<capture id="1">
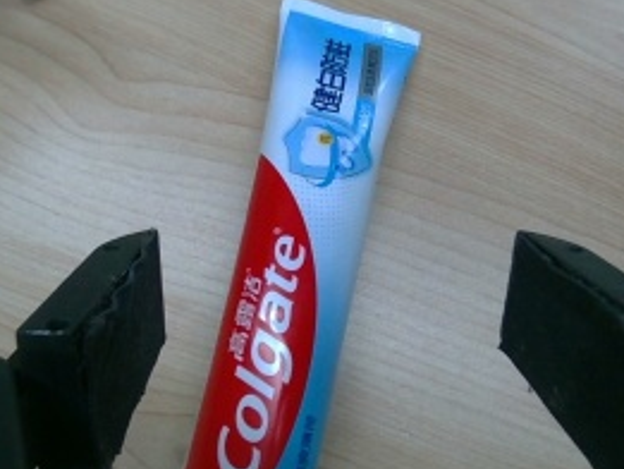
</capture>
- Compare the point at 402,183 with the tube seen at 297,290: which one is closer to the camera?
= tube seen at 297,290
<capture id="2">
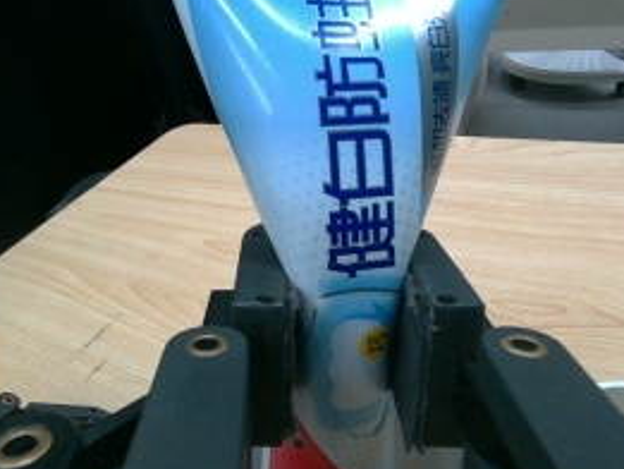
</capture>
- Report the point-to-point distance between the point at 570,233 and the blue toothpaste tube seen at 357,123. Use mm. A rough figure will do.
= 281
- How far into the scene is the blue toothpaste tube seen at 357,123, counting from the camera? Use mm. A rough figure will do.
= 77
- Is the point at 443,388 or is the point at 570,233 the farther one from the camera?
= point at 570,233
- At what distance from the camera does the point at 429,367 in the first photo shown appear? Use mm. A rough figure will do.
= 186
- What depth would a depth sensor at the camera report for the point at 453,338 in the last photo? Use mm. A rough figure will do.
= 76
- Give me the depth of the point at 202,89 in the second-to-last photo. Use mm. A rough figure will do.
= 206
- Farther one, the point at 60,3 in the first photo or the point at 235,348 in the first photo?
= point at 60,3 in the first photo
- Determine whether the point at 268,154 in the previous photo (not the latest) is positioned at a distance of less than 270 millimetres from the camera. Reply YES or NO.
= YES
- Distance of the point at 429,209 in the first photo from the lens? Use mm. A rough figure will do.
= 202
